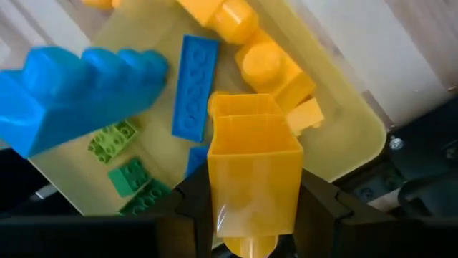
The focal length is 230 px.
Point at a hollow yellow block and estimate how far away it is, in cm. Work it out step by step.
Location: (252, 168)
Edges: (209, 175), (301, 175)
Apparent size = 301 - 209 = 92 px
True size ≈ 3.2 cm
Distance = focal length · true size / apparent size = 230 · 3.2 / 92 = 8.0 cm
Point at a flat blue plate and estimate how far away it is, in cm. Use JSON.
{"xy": [193, 85], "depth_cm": 21.2}
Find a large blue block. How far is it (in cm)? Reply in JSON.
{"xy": [71, 85], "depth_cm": 12.2}
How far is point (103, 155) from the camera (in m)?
0.249
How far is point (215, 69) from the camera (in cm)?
22.0
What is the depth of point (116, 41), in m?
0.235
